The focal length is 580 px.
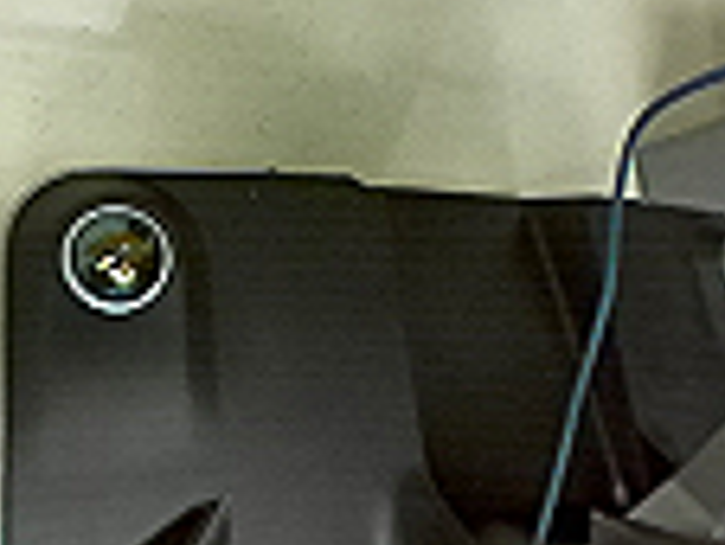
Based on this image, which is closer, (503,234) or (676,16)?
(503,234)

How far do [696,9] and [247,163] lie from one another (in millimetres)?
948

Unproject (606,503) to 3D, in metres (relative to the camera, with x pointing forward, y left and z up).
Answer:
(0.445, -0.177, -0.170)

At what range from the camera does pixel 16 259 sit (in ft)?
0.880

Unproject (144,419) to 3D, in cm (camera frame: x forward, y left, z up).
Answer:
(28.6, 11.1, -7.5)

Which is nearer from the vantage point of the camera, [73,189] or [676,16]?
[73,189]

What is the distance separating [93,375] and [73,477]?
0.049 meters

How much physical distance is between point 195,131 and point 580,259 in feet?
1.349

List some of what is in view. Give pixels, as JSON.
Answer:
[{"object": "thin blue cable", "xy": [587, 362]}]

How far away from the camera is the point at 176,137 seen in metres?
0.616

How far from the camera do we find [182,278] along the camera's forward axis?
12.08 inches

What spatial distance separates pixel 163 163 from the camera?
1.980 ft

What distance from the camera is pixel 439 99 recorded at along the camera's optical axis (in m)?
0.810

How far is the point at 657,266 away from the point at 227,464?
396 millimetres

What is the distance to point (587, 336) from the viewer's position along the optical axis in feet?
1.573

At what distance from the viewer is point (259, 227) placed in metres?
0.334

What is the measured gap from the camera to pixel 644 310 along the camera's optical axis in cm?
49.1

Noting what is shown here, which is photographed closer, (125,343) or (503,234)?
(125,343)
